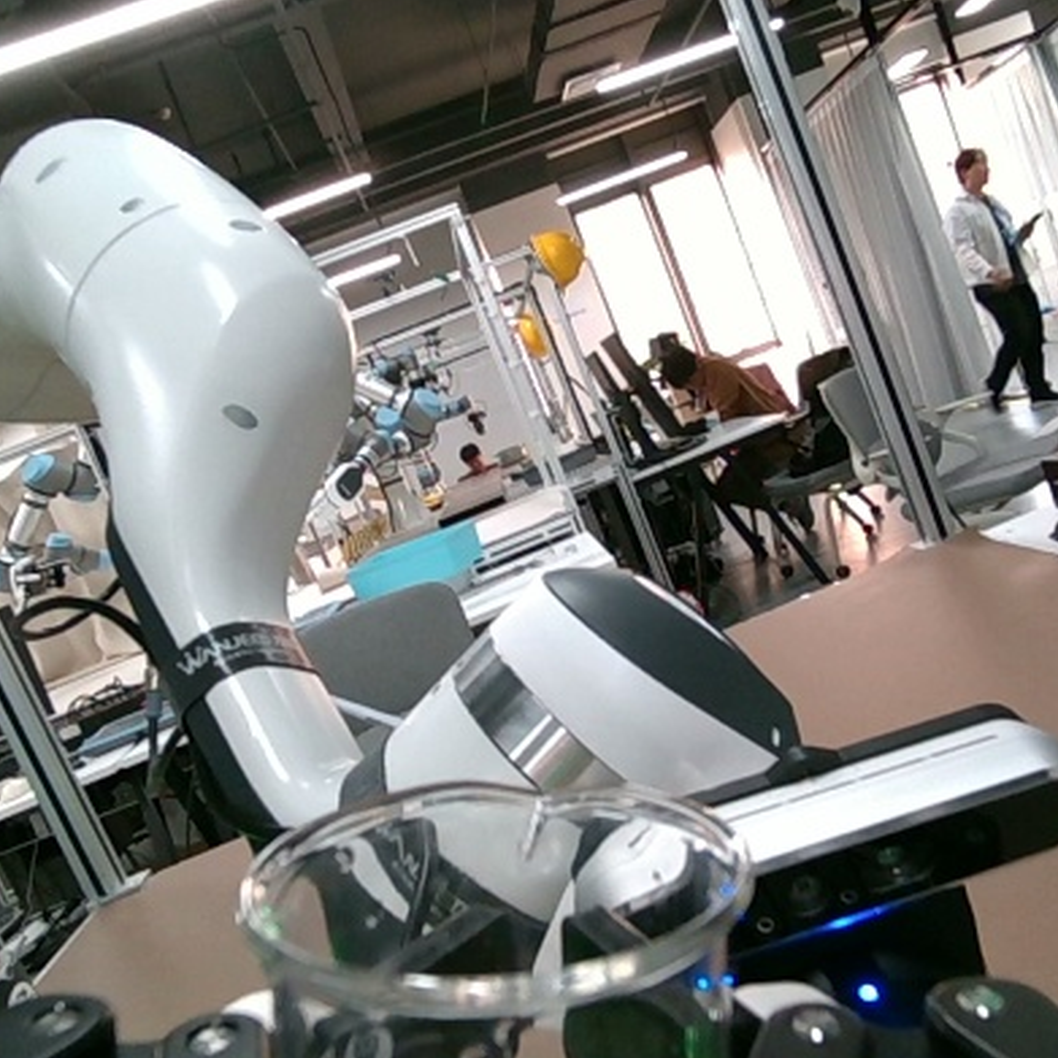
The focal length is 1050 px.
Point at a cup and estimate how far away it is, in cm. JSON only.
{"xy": [529, 918], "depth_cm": 14.2}
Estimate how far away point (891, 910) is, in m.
0.241
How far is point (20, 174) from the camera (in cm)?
46.6
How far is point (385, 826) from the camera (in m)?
0.141
